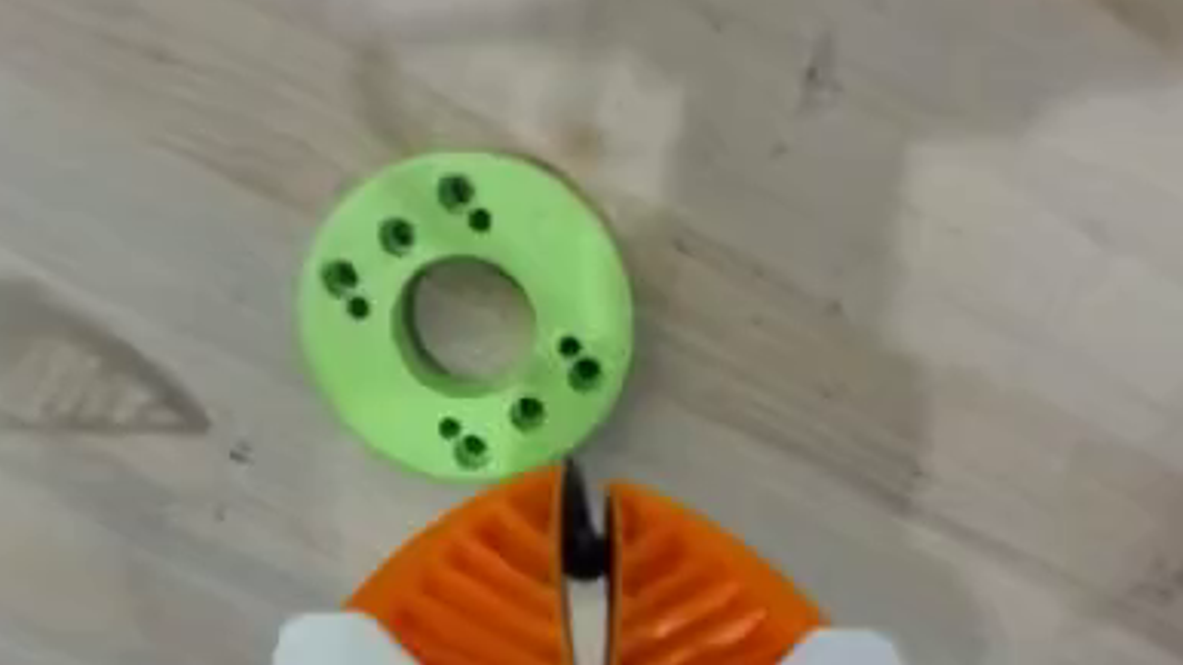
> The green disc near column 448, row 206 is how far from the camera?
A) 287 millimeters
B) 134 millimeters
A) 287 millimeters
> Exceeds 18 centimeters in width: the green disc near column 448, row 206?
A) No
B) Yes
A) No
